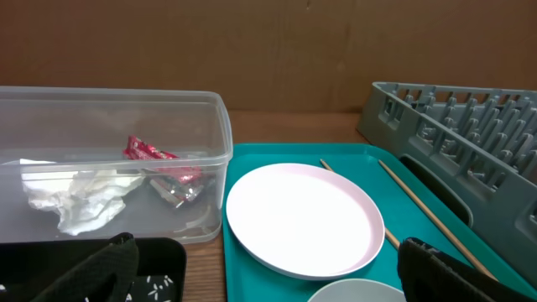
1. How much do the fingers need to go left or right to get in line with the red wrapper at x=140, y=151, in centimeters? No need to be exact. Leave out the unit. Positive means right.
-17
2. left or right of the gripper, the teal tray at x=256, y=284?
left
3. wrist cam says up or down from the gripper axis for the teal tray at x=256, y=284?
down
4. How far forward until the jaws are level with the red wrapper at x=140, y=151, in centimeters? No need to be exact. Leave out the unit.
25
